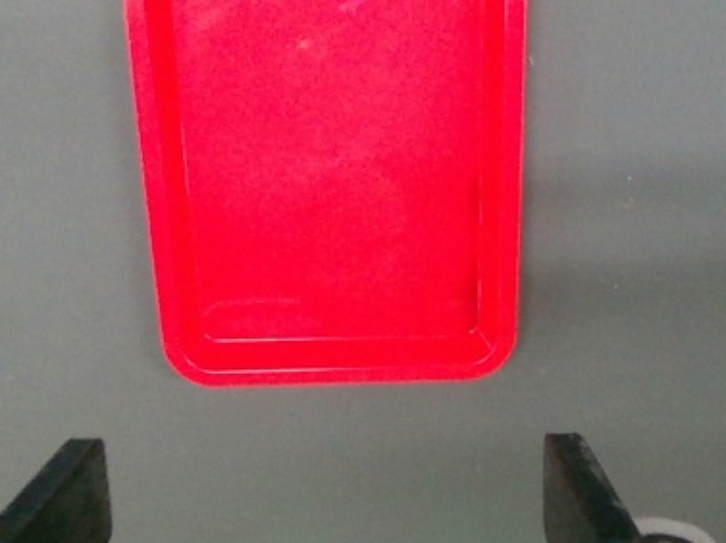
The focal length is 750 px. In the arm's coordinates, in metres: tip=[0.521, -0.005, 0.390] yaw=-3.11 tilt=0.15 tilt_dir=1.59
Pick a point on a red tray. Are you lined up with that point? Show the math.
Red tray: pixel (328, 68)
Going straight down, the gripper lands at: (362, 161)
Offset right in the picture ≈ -0.022 m
Offset up in the picture ≈ 0.068 m
Picture right, in the arm's axes = (cos(yaw), sin(yaw)) = (cos(-3.11), sin(-3.11)) = (-1.000, -0.032)
Picture up, in the arm's axes = (-sin(yaw), cos(yaw)) = (0.032, -1.000)
Move = offset right × picture right + offset up × picture up = -0.022 × (-1.000, -0.032) + 0.068 × (0.032, -1.000) = (0.024, -0.067) m
Goal = tip + move = (0.521, -0.005) + (0.024, -0.067) = (0.545, -0.072) m
Length of the move = √(0.024² + (-0.067)²) = 0.071 m
Lined up (within 0.02 m)? 0.071 ≥ 0.02, so no
